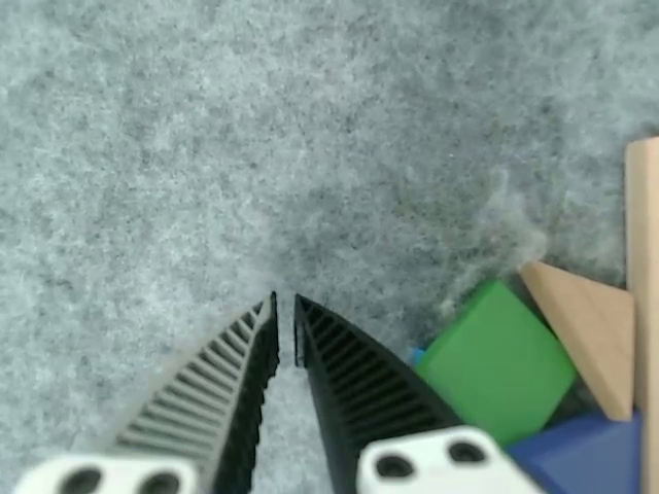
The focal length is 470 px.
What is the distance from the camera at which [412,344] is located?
0.131 meters

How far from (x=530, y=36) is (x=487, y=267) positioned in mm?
63

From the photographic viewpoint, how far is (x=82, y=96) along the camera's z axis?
0.126 metres

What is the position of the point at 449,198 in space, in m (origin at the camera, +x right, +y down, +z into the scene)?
(0.036, -0.012, 0.129)

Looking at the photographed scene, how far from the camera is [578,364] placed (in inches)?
4.73

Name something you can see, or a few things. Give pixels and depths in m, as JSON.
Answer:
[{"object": "green square", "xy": [497, 359], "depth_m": 0.119}]

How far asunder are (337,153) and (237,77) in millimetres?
34

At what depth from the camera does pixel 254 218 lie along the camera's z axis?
0.129 metres

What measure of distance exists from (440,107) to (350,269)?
0.050 m

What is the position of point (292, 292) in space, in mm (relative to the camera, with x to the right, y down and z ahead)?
(-7, 14, 130)

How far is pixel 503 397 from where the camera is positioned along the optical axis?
118mm

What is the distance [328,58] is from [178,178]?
52mm

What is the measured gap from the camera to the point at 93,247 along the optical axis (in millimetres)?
128

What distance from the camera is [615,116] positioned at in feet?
0.423

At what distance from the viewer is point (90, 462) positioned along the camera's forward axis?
2.77 inches
